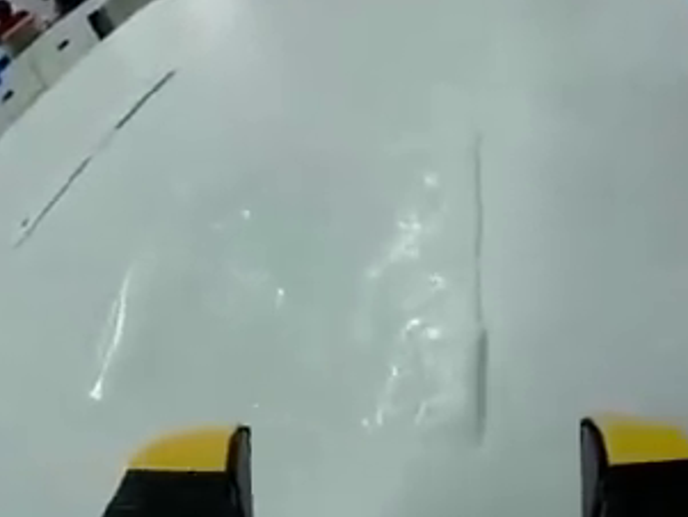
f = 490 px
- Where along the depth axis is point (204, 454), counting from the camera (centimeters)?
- ~9.7cm
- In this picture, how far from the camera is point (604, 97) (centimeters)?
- ~25.2cm
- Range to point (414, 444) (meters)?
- ~0.177m
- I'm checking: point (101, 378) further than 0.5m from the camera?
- nope
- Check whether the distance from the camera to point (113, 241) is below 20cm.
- nope
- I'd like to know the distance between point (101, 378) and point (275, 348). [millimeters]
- ~127mm
